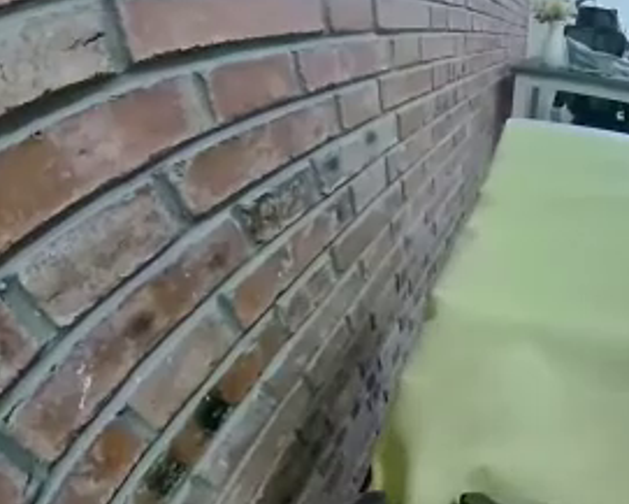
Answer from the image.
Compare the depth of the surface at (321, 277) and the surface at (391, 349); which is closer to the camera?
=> the surface at (321, 277)
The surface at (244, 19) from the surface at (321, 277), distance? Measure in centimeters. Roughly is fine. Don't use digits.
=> twenty-nine centimetres
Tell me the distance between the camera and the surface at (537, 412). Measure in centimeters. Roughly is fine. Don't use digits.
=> ten centimetres
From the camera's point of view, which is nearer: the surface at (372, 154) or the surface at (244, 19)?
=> the surface at (244, 19)
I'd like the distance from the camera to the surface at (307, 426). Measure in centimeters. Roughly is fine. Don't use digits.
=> forty-seven centimetres
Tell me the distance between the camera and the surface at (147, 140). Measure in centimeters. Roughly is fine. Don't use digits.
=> twenty-five centimetres
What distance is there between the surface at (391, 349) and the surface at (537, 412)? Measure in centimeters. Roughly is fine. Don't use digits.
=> sixty-three centimetres
